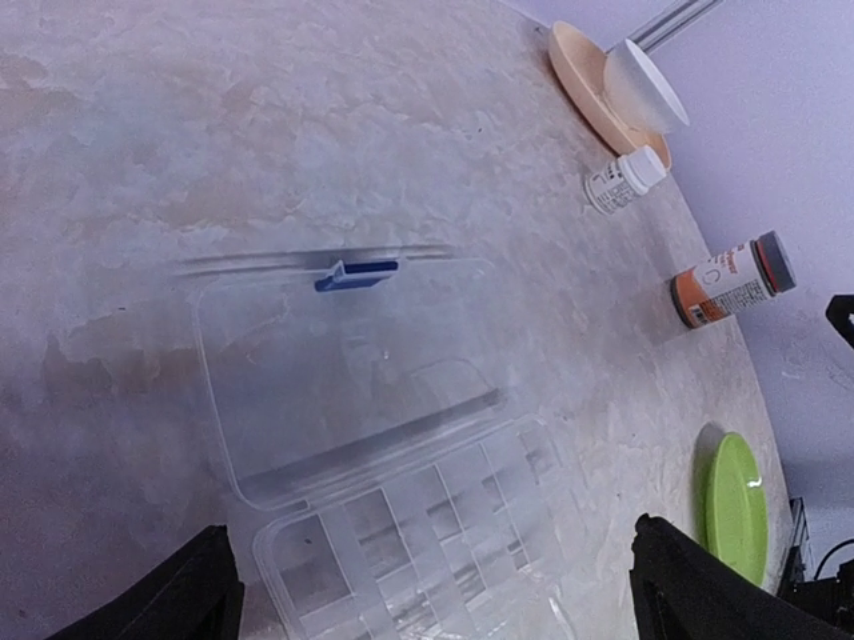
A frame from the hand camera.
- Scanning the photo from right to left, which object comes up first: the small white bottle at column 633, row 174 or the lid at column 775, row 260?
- the lid
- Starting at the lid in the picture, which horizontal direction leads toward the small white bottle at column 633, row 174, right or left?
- left
